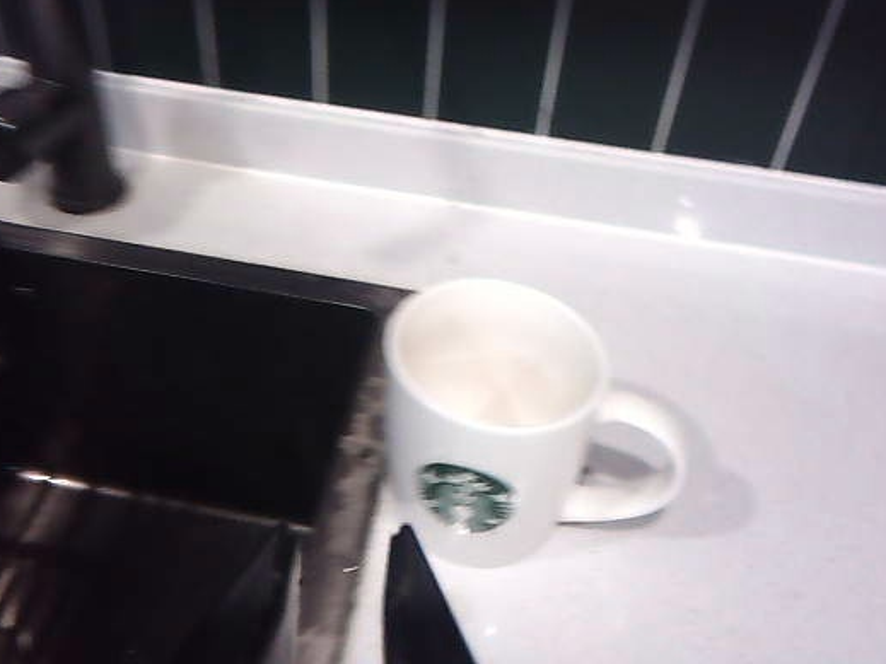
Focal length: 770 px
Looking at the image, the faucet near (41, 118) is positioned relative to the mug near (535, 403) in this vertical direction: up.
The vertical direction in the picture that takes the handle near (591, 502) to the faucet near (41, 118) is up.
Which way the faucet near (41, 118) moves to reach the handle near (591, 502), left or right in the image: right.
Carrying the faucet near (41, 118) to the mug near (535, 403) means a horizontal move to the right in the frame.
